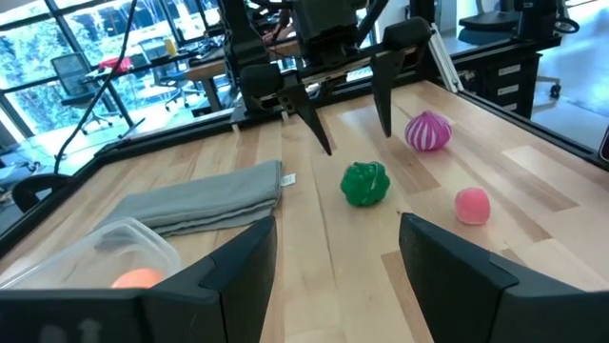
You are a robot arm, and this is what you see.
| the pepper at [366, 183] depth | 32 centimetres. |
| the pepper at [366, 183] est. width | 5 centimetres. |
